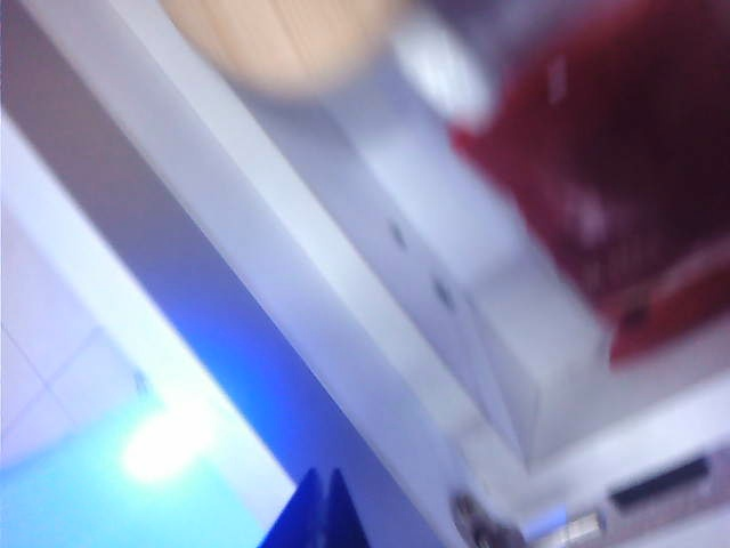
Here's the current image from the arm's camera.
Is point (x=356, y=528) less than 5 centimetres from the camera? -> no
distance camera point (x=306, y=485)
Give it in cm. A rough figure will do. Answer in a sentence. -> Seen from the camera, point (x=306, y=485) lies at a depth of 9 centimetres.
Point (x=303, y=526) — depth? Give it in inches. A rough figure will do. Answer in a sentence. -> The camera is separated from point (x=303, y=526) by 3 inches.
